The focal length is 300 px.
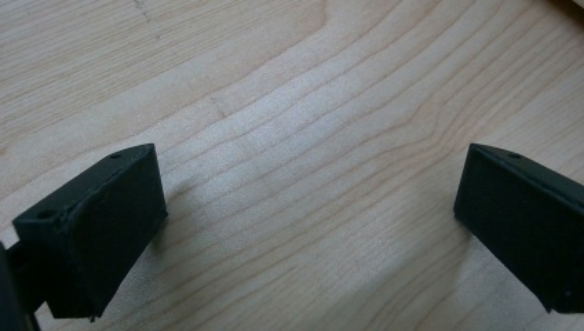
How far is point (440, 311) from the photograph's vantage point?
8.8 centimetres

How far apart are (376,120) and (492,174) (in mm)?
46

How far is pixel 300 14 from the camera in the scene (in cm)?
13.1

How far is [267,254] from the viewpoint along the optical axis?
9.3 cm

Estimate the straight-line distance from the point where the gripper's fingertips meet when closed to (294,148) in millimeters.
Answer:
4

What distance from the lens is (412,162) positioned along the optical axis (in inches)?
4.16

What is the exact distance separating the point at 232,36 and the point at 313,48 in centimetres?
3.5

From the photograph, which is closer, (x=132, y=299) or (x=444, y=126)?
(x=132, y=299)

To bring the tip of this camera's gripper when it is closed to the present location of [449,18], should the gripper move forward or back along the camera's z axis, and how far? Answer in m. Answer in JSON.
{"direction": "forward", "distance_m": 0.025}

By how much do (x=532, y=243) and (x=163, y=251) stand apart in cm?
9.8

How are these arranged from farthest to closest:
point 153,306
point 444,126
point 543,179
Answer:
point 444,126 > point 153,306 > point 543,179

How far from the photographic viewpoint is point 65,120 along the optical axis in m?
0.109

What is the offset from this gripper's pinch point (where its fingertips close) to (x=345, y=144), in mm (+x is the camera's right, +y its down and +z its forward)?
(14, -3, 0)

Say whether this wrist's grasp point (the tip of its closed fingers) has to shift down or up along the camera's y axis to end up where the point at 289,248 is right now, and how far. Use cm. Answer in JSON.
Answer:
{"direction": "down", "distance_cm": 3.1}

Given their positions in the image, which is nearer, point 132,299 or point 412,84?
point 132,299

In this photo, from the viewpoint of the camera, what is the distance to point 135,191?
0.229 feet

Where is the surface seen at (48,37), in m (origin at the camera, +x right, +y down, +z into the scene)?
(-0.101, -0.053, 0.123)

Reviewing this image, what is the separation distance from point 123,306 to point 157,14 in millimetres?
116

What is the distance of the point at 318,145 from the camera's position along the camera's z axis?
0.353 feet

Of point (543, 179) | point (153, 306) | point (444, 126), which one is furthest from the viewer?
point (444, 126)

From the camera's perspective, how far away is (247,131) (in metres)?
0.109

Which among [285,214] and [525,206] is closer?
[525,206]

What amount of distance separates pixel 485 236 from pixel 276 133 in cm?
7.2

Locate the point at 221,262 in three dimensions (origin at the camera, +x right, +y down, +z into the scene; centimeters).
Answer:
(-2.2, 3.0, 9.2)

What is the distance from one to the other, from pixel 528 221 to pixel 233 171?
0.083 meters

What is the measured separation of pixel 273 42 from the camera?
0.125 meters

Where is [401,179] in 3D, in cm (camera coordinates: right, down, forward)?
(3.8, 0.5, 10.3)
